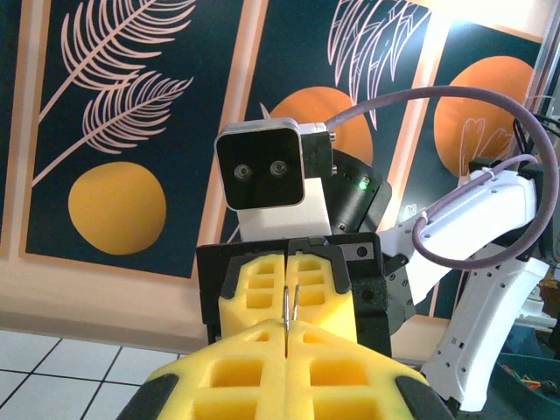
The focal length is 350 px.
depth at the spot at pixel column 159, row 133 (meters): 0.63
range to the spot at pixel column 169, row 41 (meters): 0.60
camera depth of the spot at pixel column 195, row 339 (meters): 0.72
the spot at pixel column 101, row 368 camera range (meters): 0.54
shallower of the spot at pixel column 157, row 339 and the spot at pixel column 332, row 374: spot at pixel column 332, row 374
